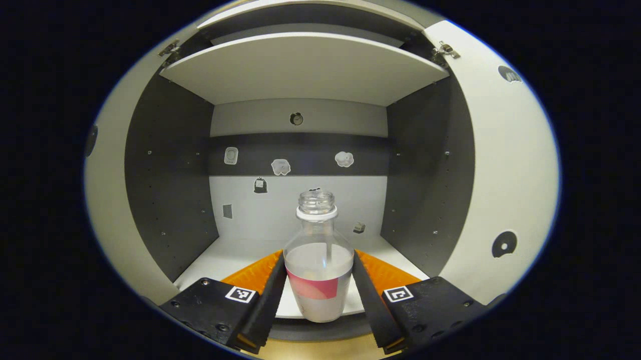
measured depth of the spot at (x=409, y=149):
31.8 cm
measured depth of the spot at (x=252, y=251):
34.9 cm
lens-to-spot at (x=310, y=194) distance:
11.1 cm
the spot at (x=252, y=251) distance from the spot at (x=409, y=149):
47.6 cm
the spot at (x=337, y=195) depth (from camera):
41.0 cm
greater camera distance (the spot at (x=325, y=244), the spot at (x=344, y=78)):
The spot at (x=344, y=78)
